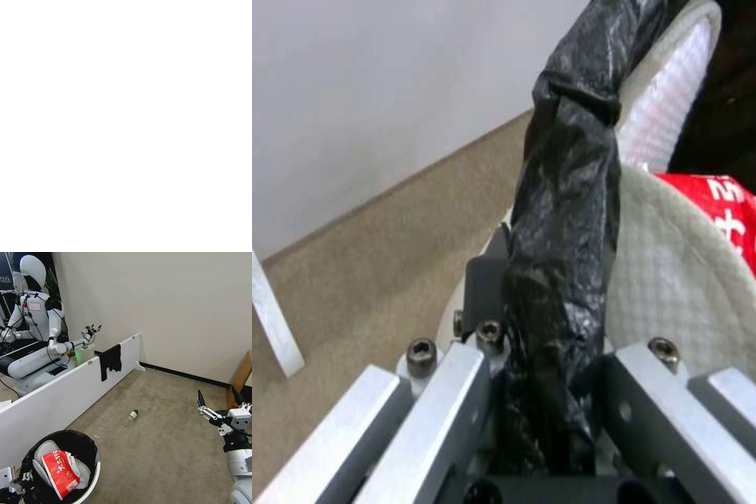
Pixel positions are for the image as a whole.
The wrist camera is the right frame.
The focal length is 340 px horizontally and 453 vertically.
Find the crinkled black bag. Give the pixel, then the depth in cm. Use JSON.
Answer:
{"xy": [560, 245], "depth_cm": 9.8}

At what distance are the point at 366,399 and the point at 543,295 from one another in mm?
49

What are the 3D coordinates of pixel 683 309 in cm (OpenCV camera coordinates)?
(6.0, 1.4, 11.8)

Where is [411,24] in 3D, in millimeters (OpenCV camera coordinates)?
(-125, -232, 459)

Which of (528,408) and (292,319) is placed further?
(292,319)

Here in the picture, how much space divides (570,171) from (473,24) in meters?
0.508

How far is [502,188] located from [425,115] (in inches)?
7.08

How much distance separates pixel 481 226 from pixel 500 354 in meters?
0.519

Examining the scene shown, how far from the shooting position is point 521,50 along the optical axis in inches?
24.58

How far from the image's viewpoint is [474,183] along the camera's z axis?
2.136ft

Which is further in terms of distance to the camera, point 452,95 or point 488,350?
point 452,95

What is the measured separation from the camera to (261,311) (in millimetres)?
464

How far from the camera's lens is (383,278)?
1.719 ft

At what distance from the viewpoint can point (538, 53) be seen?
25.77 inches

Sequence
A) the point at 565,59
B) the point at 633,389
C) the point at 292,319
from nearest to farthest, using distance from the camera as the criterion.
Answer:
the point at 633,389, the point at 565,59, the point at 292,319

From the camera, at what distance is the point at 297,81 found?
386 millimetres

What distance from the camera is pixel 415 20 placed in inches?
18.13

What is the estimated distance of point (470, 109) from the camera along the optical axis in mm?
622
